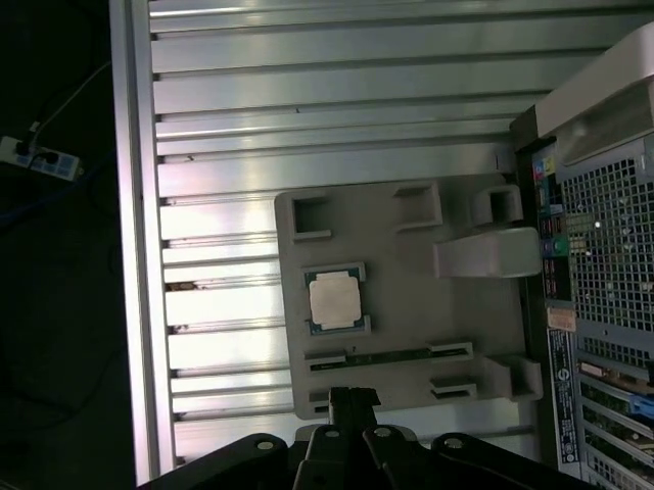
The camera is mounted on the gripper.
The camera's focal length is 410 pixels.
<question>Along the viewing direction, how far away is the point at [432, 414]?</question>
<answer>Approx. 37 cm</answer>
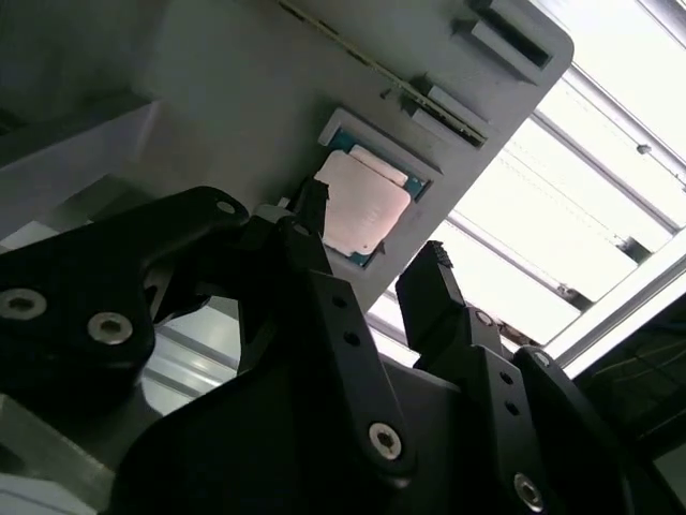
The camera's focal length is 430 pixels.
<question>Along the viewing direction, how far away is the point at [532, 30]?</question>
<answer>Approx. 15 cm</answer>
